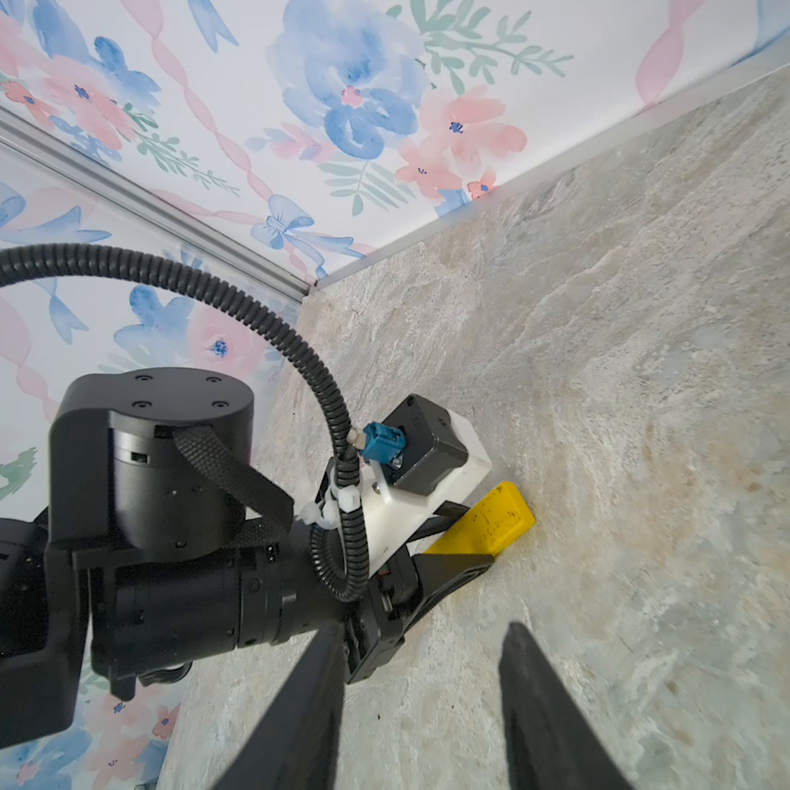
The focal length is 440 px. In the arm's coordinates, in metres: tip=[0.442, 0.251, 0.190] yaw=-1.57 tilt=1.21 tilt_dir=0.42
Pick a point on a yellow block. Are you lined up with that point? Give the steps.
Yellow block: at (500, 519)
Where the gripper would land if it went straight down: (711, 674)
Gap right in the image ~ -0.095 m
Gap up in the image ~ 0.082 m
Image right, in the arm's axes = (cos(yaw), sin(yaw)) = (cos(-1.57), sin(-1.57)) = (0.001, -1.000)
Image up, in the arm's axes = (-sin(yaw), cos(yaw)) = (1.000, 0.001)
Move = gap right * image right + gap up * image up = -0.095 * (0.001, -1.000) + 0.082 * (1.000, 0.001) = (0.082, 0.095) m
Goal = tip + move = (0.442, 0.251) + (0.082, 0.095) = (0.524, 0.346) m
Distance to move = sqrt(0.082**2 + 0.095**2) = 0.125 m
Lined up (within 0.02 m)? 0.125 >= 0.02, so no
